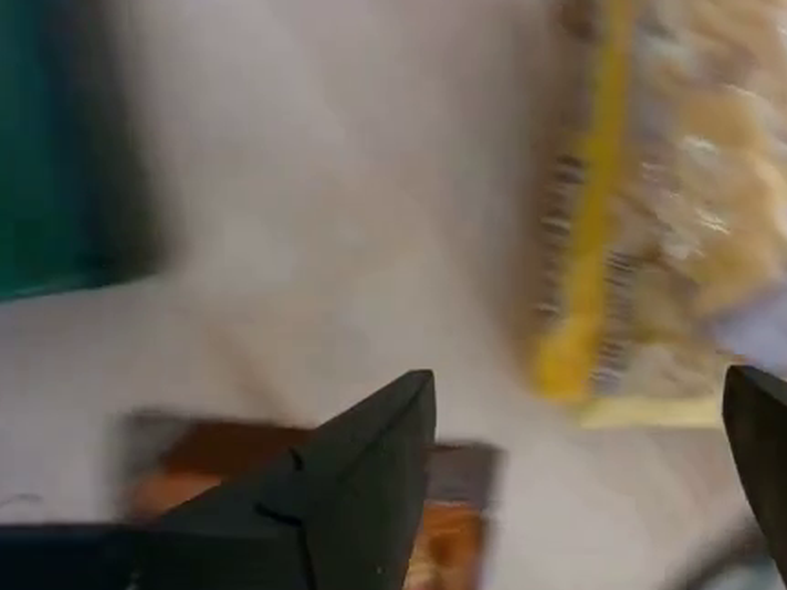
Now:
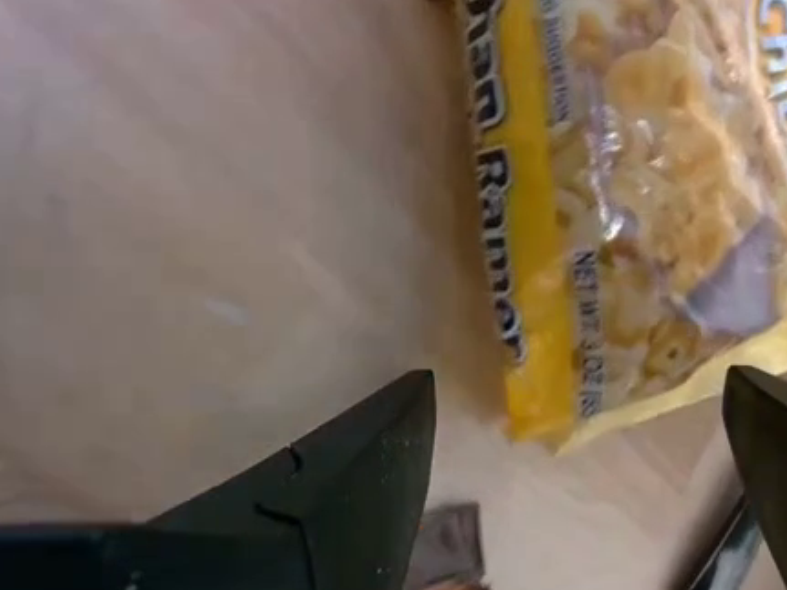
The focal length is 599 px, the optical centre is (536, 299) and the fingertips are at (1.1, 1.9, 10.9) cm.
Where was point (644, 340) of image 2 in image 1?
[663, 343]
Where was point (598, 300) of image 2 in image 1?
[627, 297]
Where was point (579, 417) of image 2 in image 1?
[594, 393]
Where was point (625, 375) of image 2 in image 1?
[641, 368]
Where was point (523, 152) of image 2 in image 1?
[595, 162]
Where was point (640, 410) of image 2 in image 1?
[660, 410]
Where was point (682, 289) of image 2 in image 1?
[708, 308]
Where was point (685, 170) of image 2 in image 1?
[730, 205]
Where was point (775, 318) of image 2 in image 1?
out of view
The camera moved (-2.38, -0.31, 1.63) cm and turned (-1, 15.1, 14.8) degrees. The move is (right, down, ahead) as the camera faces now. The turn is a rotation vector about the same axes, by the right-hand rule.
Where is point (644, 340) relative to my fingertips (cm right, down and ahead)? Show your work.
Same point in image 1: (663, 343)
Lens distortion: small
Corrected for the turn = (663, 343) rotated by (1, -15.1, -14.8) degrees = (510, 319)
Disparity in x = 510 - 644 = -134 px
Pixels from centre = 510 - 536 = -26 px
Depth = (focal length * move right - pixels from centre * move ahead) / disparity = (599 * (-2.38) - (-26) * 1.63) / (-134) = (-1425.62 - (-42.38)) / (-134) = -1383.24 / (-134) = 10.3 cm
Right of the camera = (x - centre x) * depth / focal length = (644 - 536) * 10.3 / 599 = 1.9 cm
Down from the camera = (y - centre y) * depth / focal length = (340 - 299) * 10.3 / 599 = 0.7 cm
From the fingertips = (right, down, depth) - fingertips = (1.9, 0.7, 10.3) - (1.1, 1.9, 10.9) = (0.8, -1.2, -0.6) cm
Would the fingertips close on that exact spot? maybe
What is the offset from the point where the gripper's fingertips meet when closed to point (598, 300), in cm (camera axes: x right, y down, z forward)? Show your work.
Same point in image 1: (627, 297)
Lens distortion: small
Corrected for the turn = (627, 297) rotated by (1, -15.1, -14.8) degrees = (465, 284)
Disparity in x = 465 - 598 = -133 px
Pixels from centre = 465 - 536 = -71 px
Depth = (focal length * move right - pixels from centre * move ahead) / disparity = (599 * (-2.38) - (-71) * 1.63) / (-133) = (-1425.62 - (-115.73)) / (-133) = -1309.89 / (-133) = 9.8 cm
Right of the camera = (x - centre x) * depth / focal length = (598 - 536) * 9.8 / 599 = 1.0 cm
Down from the camera = (y - centre y) * depth / focal length = (300 - 299) * 9.8 / 599 = 0.0 cm
From the fingertips = (right, down, depth) - fingertips = (1.0, 0.0, 9.8) - (1.1, 1.9, 10.9) = (-0.1, -1.9, -1.1) cm
Would the fingertips close on that exact spot? no
